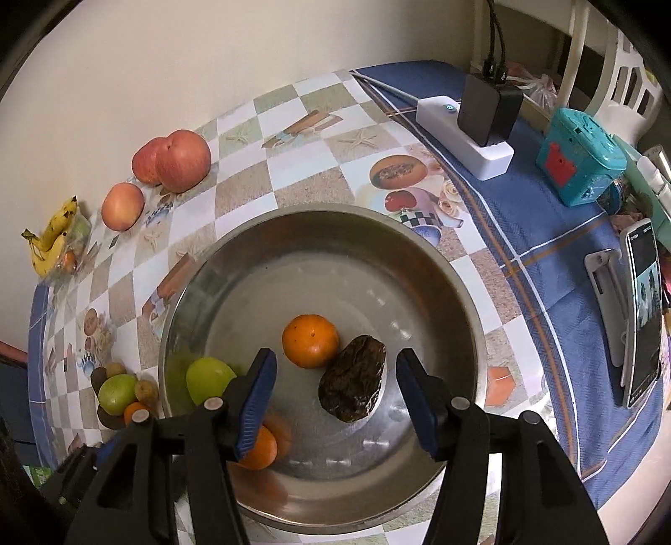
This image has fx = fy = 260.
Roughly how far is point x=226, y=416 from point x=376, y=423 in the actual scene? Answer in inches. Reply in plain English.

approx 4.7 inches

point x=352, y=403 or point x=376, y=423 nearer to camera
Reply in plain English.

I'd say point x=352, y=403.

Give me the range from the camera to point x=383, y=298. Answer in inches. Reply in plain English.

Roughly 7.2 inches.

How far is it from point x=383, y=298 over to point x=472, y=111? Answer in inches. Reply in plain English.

~7.3 inches

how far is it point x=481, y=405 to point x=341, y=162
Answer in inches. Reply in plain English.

About 9.0 inches, straight-line.

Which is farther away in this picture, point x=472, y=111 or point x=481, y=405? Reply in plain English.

Looks like point x=472, y=111.

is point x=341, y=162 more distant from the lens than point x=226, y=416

Yes

